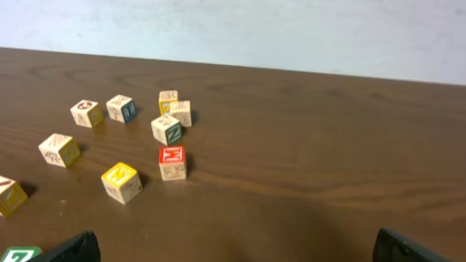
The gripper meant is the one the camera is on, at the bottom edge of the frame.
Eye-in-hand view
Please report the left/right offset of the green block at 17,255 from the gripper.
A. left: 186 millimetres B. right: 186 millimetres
A.
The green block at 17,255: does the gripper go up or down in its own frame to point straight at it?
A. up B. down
B.
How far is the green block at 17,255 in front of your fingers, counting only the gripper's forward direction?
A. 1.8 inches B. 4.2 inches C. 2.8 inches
B.
